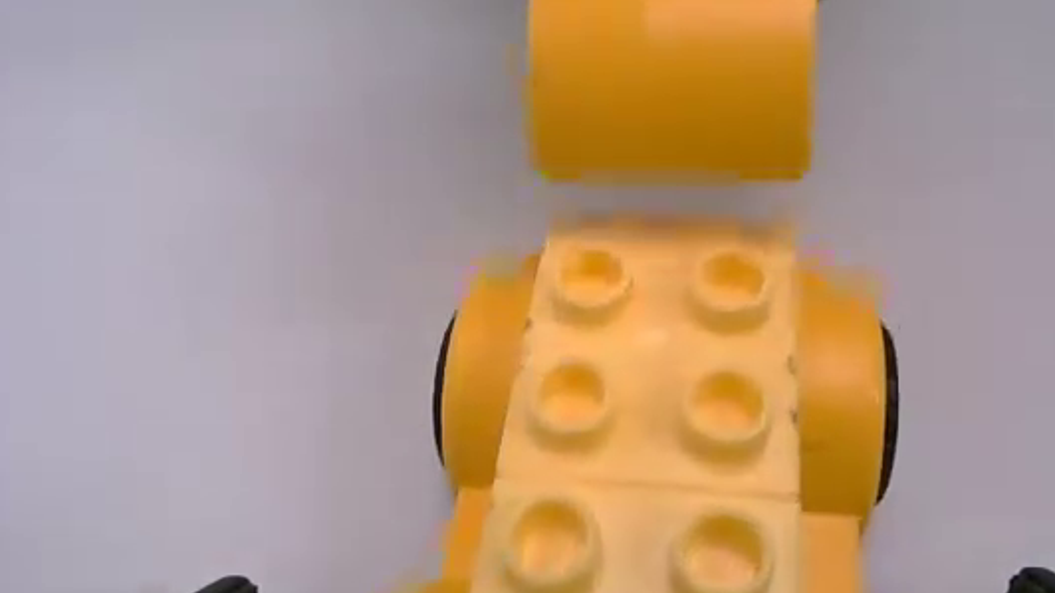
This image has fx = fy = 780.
**For grasp planning: is the width of the studded yellow plastic block at (659, 377) more than 0.7 in?
1. Yes
2. No**
1

**Left or right: which way does the curved yellow block at (839, 328) travel to reach the studded yellow plastic block at (659, 377) in this shot?
1. right
2. left**
2

